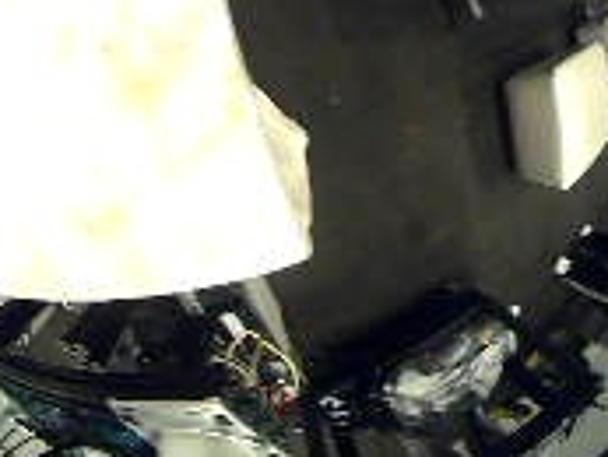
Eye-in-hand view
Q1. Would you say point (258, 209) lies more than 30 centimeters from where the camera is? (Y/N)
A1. N

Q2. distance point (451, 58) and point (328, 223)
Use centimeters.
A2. Around 77.2 centimeters.

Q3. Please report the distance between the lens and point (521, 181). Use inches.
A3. Maybe 43.6 inches.

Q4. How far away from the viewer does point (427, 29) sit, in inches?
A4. Roughly 28.2 inches.

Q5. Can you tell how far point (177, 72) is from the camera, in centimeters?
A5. That's 16.0 centimeters.

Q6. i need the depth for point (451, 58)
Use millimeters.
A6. Maybe 778 millimeters.

